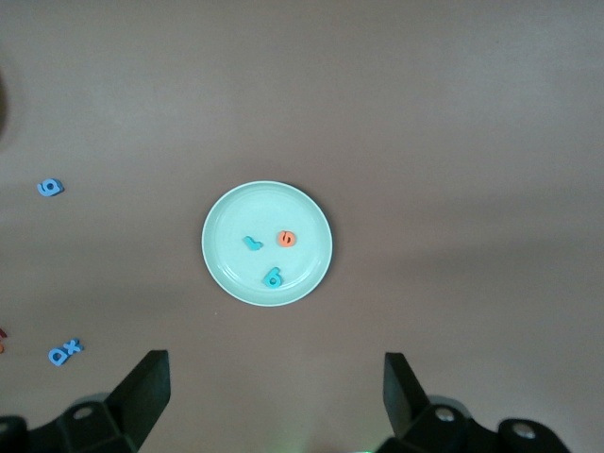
Is the gripper to the left of the green plate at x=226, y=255 in the image? True or false?
False.

The green plate: still ahead of the fingertips after they advance 6.6 inches in the direction they face? True or false?
True.

